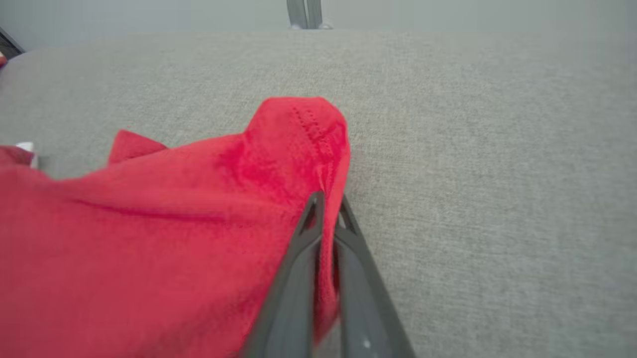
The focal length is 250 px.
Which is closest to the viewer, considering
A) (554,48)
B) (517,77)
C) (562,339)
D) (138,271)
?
(562,339)

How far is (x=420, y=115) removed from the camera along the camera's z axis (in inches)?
6.44

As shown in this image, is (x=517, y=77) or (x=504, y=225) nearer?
(x=504, y=225)

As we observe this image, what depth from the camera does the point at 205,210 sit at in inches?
4.91

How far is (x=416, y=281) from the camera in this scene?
0.107 m

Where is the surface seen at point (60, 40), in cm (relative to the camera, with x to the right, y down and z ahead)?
(-77.9, -41.6, 69.6)

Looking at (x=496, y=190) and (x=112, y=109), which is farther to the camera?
(x=112, y=109)

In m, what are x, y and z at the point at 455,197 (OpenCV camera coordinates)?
(0.071, 0.010, 0.127)

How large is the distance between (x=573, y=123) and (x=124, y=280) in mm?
269

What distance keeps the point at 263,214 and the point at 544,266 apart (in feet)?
0.425

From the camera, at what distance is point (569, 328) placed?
0.300 feet

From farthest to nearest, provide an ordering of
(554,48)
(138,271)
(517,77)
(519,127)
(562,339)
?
(554,48) → (517,77) → (519,127) → (138,271) → (562,339)

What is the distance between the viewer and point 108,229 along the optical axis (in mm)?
124

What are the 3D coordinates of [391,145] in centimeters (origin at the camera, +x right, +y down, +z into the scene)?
(4.5, -1.9, 15.0)

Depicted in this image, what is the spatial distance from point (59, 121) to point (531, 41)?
1.400ft

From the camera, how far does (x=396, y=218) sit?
12.4 cm

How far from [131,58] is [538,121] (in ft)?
1.228

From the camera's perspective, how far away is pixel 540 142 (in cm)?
14.3

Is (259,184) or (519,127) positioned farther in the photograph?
(519,127)

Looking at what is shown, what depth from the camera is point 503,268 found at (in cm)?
10.6

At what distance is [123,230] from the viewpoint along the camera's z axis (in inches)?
4.90

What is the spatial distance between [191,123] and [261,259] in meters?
0.122

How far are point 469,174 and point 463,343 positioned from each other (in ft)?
0.269
